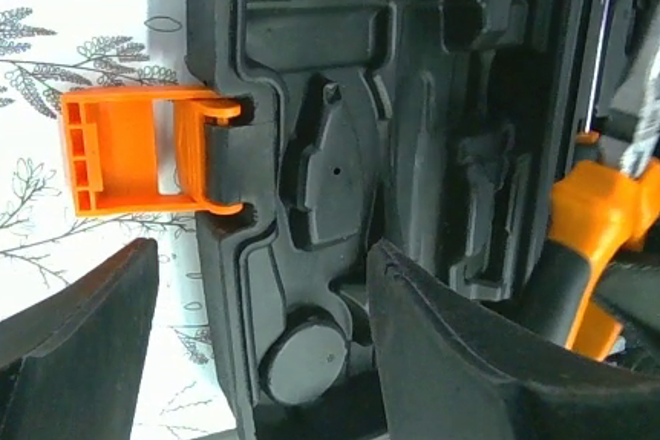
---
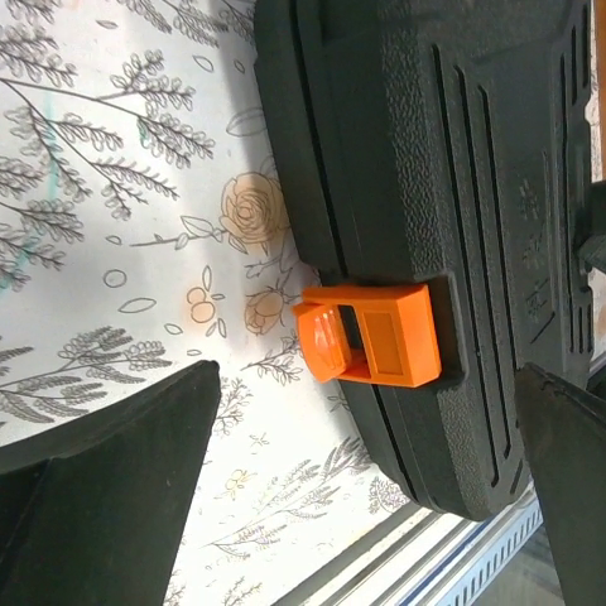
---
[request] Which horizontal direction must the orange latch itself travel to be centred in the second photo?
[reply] Left.
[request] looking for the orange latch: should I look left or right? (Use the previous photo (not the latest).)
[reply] Left.
